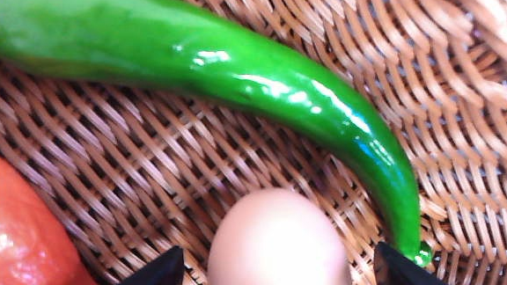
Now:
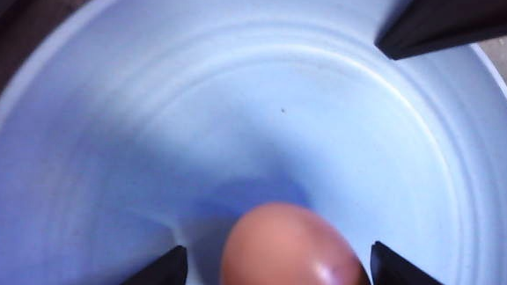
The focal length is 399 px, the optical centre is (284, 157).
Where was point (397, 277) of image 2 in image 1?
on the gripper
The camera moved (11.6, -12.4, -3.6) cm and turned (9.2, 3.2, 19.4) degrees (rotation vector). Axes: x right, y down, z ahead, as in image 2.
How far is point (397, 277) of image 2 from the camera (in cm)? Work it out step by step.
Match in image 1: it moves with the camera, so can't triangulate
Depth by eye ≈ 10.2 cm
